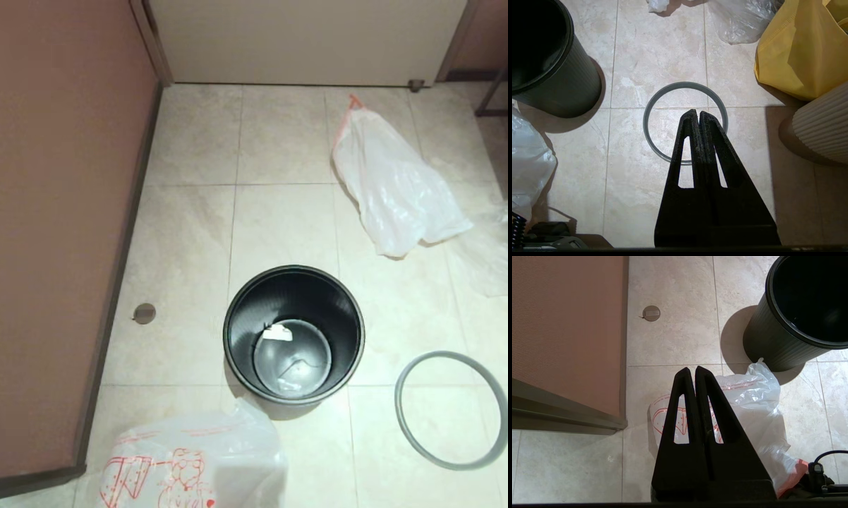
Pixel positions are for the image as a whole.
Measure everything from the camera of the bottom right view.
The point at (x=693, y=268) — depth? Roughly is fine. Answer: About 81 cm.
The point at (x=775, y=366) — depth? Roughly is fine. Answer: About 66 cm.
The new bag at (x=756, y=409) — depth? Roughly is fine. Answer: About 59 cm.
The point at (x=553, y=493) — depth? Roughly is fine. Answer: About 58 cm.
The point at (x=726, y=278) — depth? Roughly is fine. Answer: About 80 cm.
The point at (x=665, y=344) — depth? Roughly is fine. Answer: About 72 cm.
